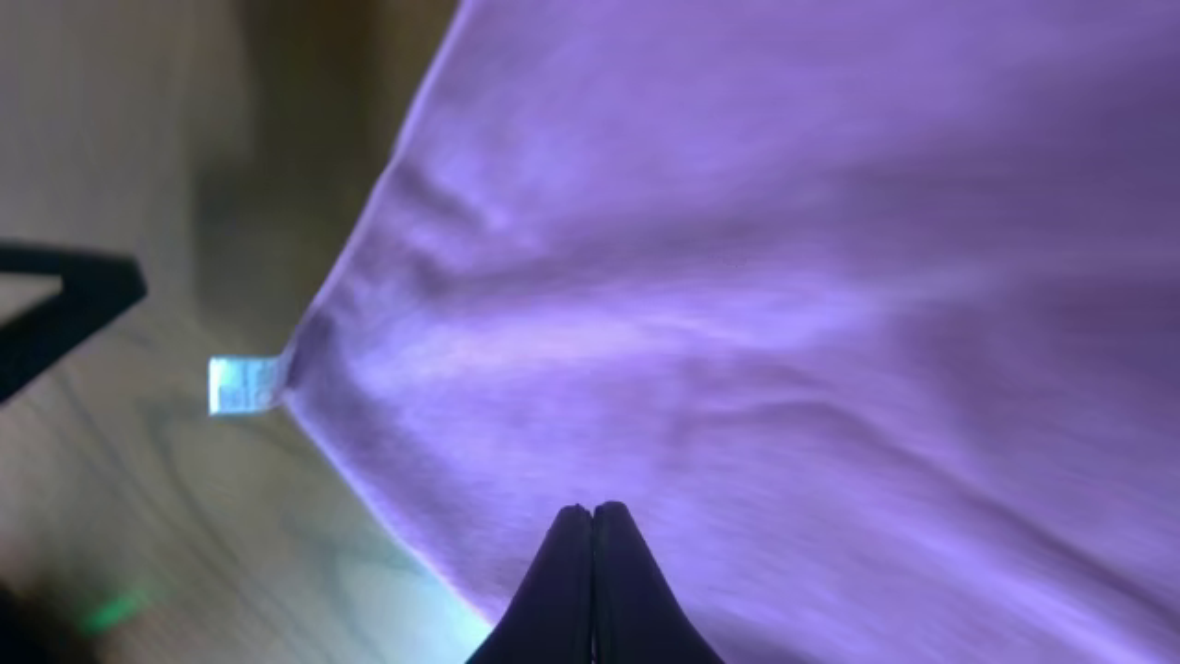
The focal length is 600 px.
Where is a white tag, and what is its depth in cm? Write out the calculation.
Location: (247, 379)
Edge pixels: (247, 356), (247, 412)
Apparent span = 412 - 356 = 56 px
Actual span ~ 2.4 cm
Distance from the camera = focal length * actual span / apparent span = 600 * 2.4 / 56 = 25.7 cm
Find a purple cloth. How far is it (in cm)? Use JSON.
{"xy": [751, 288], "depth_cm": 18.3}
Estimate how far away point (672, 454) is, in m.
0.197
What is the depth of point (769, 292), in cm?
18.2
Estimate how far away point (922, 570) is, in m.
0.175
